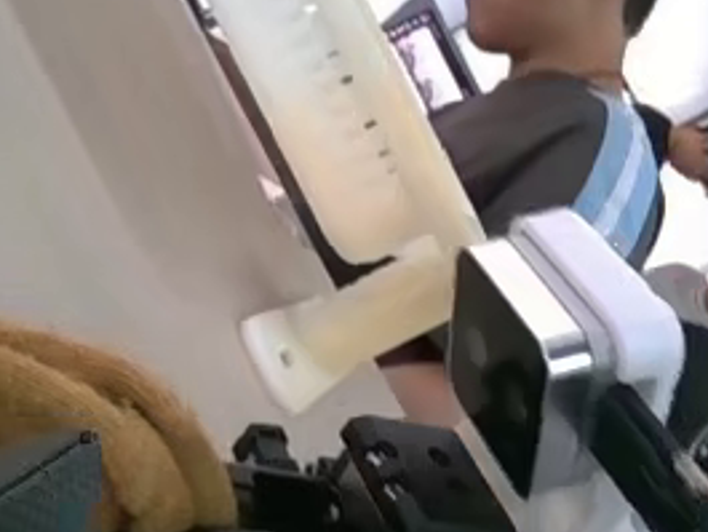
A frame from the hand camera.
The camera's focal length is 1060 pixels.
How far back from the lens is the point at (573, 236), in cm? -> About 20.7 cm.
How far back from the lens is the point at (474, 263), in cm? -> About 20.5 cm.
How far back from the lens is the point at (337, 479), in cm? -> About 22.3 cm.
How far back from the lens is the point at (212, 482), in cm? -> About 19.6 cm.
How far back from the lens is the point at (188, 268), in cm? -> About 40.5 cm.
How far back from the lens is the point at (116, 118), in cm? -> About 41.6 cm.
